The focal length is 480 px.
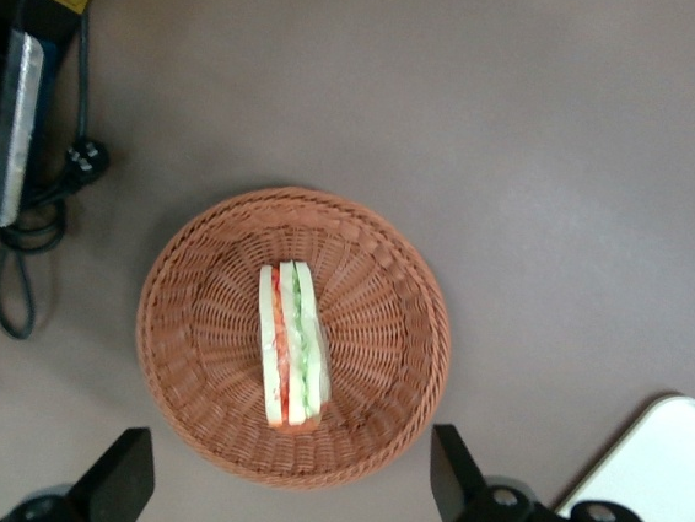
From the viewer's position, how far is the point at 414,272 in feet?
1.38

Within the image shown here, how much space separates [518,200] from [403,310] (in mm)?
154

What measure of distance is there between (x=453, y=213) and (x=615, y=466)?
0.33 meters

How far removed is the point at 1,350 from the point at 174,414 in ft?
0.73

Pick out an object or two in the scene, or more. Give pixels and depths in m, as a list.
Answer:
- sandwich (290, 344): 0.407 m
- tray (682, 467): 0.493 m

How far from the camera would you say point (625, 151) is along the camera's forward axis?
1.469ft

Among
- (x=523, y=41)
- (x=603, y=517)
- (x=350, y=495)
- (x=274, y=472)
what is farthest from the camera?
(x=350, y=495)

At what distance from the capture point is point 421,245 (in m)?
0.47

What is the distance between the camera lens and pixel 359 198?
0.47 meters

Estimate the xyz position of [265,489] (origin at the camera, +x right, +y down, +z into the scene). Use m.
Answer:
(-0.092, 0.258, 0.530)

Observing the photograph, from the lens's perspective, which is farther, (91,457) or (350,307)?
(91,457)

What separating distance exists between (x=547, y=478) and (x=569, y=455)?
36 millimetres

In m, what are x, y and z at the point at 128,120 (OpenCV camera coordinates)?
(-0.213, -0.136, 0.468)

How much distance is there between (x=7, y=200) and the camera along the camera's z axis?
1.284 feet

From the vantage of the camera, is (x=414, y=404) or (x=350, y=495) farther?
(x=350, y=495)

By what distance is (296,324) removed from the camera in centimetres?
41.7

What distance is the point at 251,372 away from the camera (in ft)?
1.61

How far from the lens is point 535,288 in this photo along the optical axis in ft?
1.55
